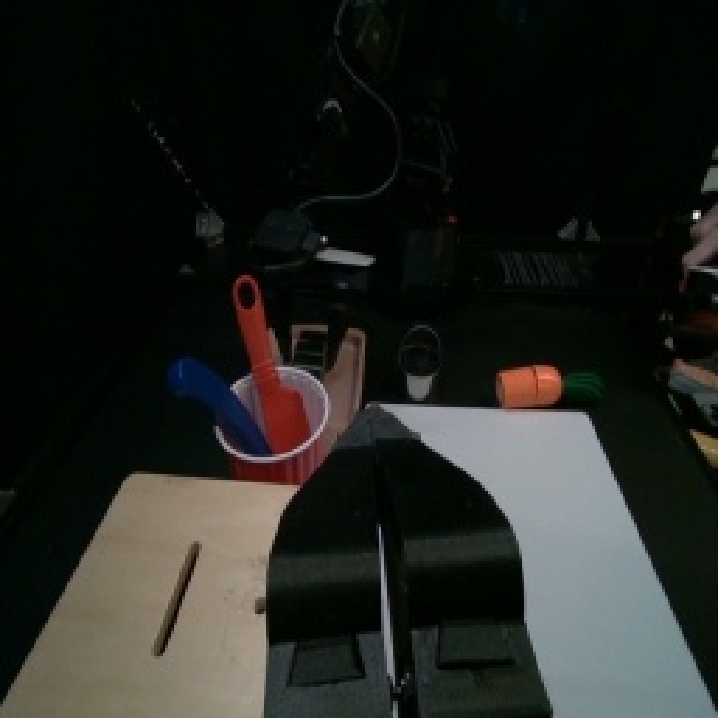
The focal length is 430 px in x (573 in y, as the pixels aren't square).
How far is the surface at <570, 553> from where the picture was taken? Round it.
16 in or so.
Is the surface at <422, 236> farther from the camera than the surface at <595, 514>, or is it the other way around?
The surface at <422, 236> is further.
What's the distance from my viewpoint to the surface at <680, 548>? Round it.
Its depth is about 17 in.
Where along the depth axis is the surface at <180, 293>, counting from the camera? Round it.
The depth is 31 in.
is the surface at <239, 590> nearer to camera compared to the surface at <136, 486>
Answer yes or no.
yes
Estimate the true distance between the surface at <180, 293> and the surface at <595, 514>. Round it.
Best guess: 27 in.
